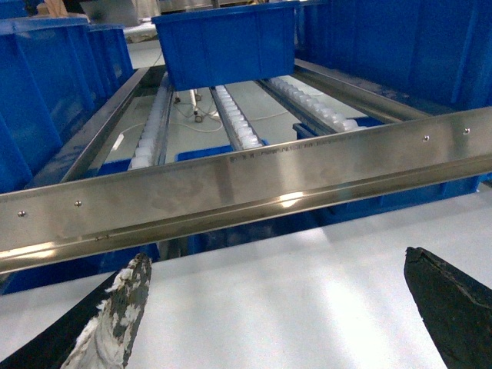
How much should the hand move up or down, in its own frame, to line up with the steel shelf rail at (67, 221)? 4.9 in down.
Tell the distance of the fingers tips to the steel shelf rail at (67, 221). About 12.1 in.
